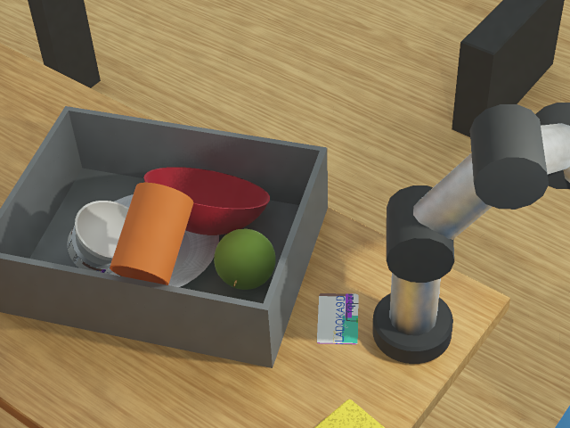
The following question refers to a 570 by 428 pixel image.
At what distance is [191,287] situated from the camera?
1480 millimetres

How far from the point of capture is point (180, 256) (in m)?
1.515

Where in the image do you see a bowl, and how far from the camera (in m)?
(101, 227), 1.468 m

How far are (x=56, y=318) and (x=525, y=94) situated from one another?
1727mm

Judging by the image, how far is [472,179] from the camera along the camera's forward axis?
3.854ft

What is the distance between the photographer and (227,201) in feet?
5.113

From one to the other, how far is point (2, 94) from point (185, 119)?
103.6cm

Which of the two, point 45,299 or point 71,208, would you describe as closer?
point 45,299

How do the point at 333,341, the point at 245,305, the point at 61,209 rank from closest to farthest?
the point at 245,305 < the point at 333,341 < the point at 61,209

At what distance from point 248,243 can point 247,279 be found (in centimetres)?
4.8

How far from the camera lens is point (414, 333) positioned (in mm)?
1364

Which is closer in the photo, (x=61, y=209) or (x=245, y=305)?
(x=245, y=305)

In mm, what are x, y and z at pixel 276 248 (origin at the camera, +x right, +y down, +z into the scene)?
(-12, 49, 1524)

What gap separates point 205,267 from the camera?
1477 millimetres

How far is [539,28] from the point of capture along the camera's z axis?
105.56 inches

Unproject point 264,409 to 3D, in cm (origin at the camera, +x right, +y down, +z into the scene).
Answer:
(-2.5, 24.6, 134.0)

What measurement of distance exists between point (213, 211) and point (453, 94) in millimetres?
1556

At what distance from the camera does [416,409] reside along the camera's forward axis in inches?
52.41
